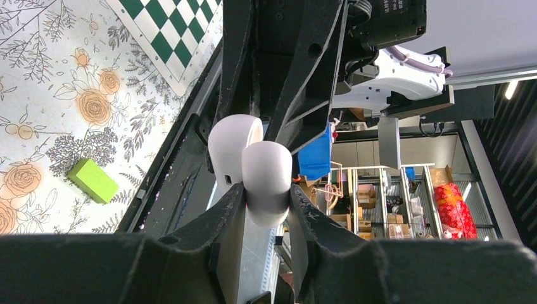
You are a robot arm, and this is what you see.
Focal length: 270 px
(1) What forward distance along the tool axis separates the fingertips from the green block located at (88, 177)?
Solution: 8.4 cm
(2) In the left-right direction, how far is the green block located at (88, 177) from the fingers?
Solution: left 19.0 cm
